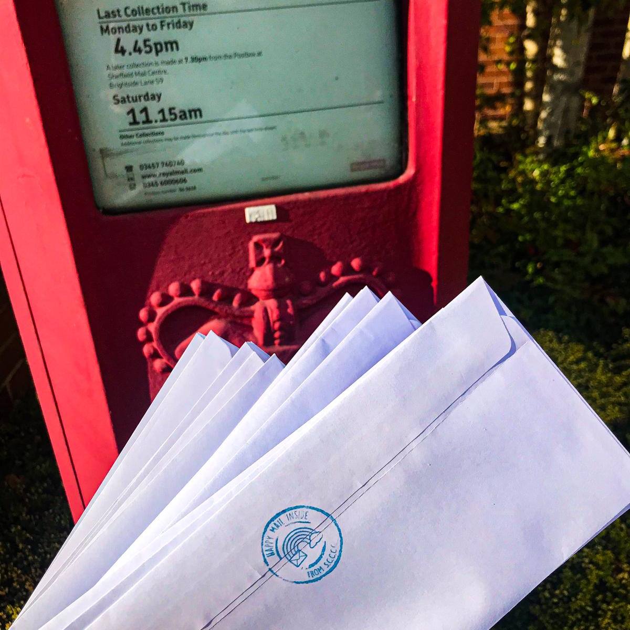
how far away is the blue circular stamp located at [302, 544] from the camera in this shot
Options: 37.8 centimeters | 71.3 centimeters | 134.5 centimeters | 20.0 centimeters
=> 37.8 centimeters
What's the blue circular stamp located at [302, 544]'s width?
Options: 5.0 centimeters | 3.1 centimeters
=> 3.1 centimeters
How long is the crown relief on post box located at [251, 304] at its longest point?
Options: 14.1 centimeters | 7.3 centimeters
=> 14.1 centimeters
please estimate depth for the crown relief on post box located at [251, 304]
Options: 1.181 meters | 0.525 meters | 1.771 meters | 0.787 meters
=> 0.525 meters
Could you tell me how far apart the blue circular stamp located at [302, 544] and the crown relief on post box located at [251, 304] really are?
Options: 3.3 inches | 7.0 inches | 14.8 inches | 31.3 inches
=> 7.0 inches
